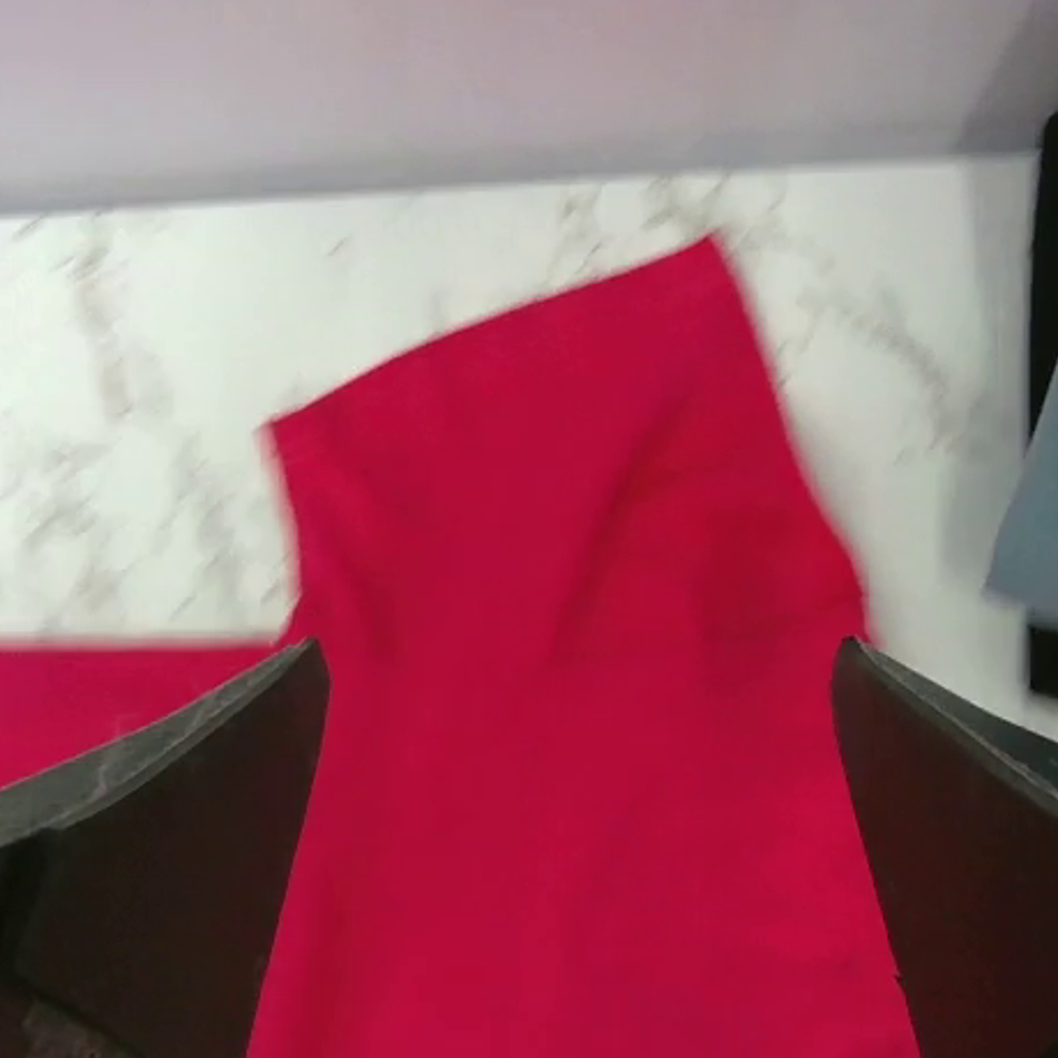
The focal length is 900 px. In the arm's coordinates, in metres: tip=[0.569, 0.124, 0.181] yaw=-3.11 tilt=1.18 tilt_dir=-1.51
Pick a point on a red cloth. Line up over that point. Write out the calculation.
Red cloth: pixel (579, 877)
Spot straight below the gripper: (621, 753)
Error right in the picture ≈ -0.015 m
Error up in the picture ≈ -0.040 m
Picture right, in the arm's axes = (cos(yaw), sin(yaw)) = (cos(-3.11), sin(-3.11)) = (-1.000, -0.032)
Picture up, in the arm's axes = (-sin(yaw), cos(yaw)) = (0.032, -1.000)
Move = error right * picture right + error up * picture up = -0.015 * (-1.000, -0.032) + (-0.040) * (0.032, -1.000) = (0.014, 0.040) m
New position = tip + move = (0.569, 0.124) + (0.014, 0.040) = (0.583, 0.164) m
Length of the move = sqrt(0.014^2 + 0.040^2) = 0.042 m
Lined up before the move (within 0.02 m)? 0.042 >= 0.02, so no
